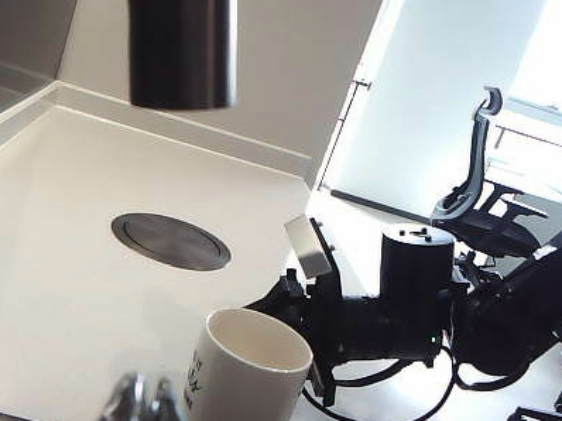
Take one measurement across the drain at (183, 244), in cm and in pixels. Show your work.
Physical span: about 16.6 cm
Edges: (112, 221), (229, 260)
Apparent span = sqrt((229 - 112)^2 + (260 - 221)^2) = 123 px
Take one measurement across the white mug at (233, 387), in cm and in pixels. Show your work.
Physical span: about 8.1 cm
Edges: (189, 370), (292, 410)
Apparent span = sqrt((292 - 189)^2 + (410 - 370)^2) = 110 px
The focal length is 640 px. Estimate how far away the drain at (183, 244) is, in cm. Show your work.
Depth = focal length * physical span / apparent span = 640 * 16.6 / 123 = 86.4 cm
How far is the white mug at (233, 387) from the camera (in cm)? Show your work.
Depth = focal length * physical span / apparent span = 640 * 8.1 / 110 = 47.1 cm
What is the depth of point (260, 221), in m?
1.064
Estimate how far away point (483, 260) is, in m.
3.622
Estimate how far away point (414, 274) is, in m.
0.564
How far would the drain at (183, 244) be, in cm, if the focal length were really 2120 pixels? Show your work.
Depth = focal length * physical span / apparent span = 2120 * 16.6 / 123 = 286.1 cm
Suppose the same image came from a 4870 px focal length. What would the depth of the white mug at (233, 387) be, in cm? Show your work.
Depth = focal length * physical span / apparent span = 4870 * 8.1 / 110 = 358.6 cm
